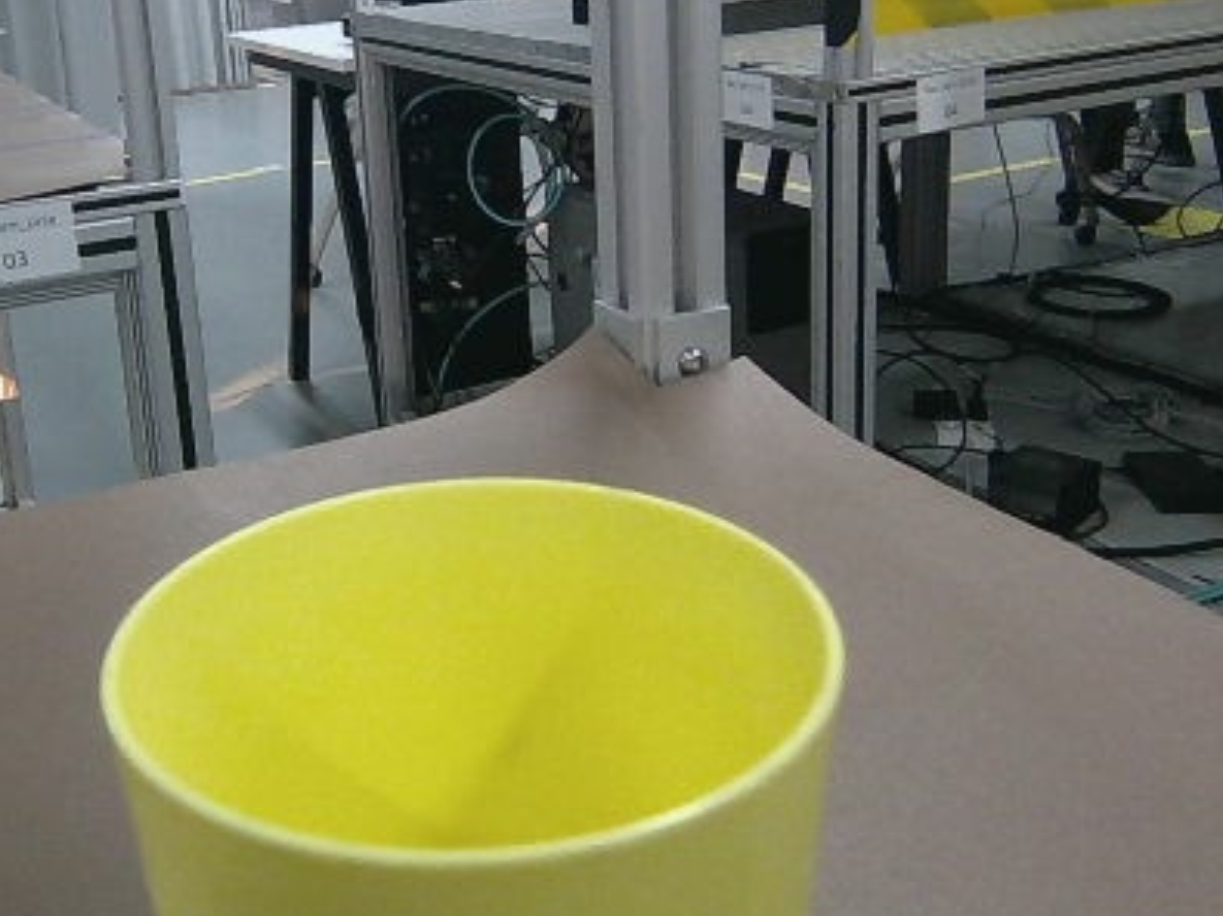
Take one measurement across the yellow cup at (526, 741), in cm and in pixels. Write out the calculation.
True span ≈ 7.2 cm
Endpoints: (113, 741), (831, 741)
Apparent span = 831 - 113 = 718 px
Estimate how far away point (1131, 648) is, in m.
0.32
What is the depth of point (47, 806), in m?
0.29
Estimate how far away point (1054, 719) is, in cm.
29.7
